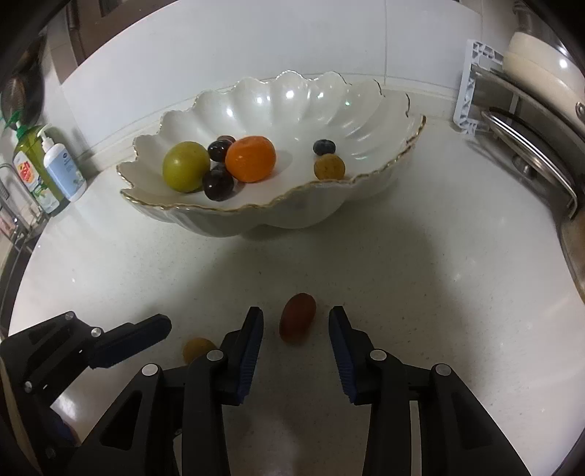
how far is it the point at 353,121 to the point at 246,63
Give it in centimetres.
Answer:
roughly 19.1 centimetres
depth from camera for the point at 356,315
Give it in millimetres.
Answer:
131 millimetres.
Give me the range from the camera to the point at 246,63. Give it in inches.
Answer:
9.5 inches, roughly.
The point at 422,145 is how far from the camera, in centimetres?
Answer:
Its depth is about 23.3 centimetres.
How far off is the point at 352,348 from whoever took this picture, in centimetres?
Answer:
Around 8.4 centimetres.
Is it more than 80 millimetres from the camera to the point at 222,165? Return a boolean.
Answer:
True
